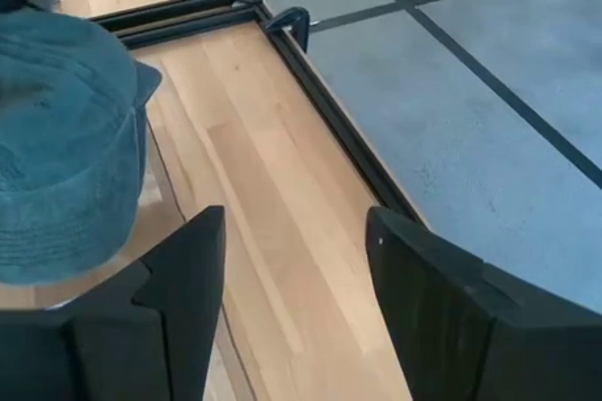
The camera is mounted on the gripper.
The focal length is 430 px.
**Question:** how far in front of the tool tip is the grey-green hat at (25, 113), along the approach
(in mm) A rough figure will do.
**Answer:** 164 millimetres

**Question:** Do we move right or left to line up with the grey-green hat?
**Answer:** Left

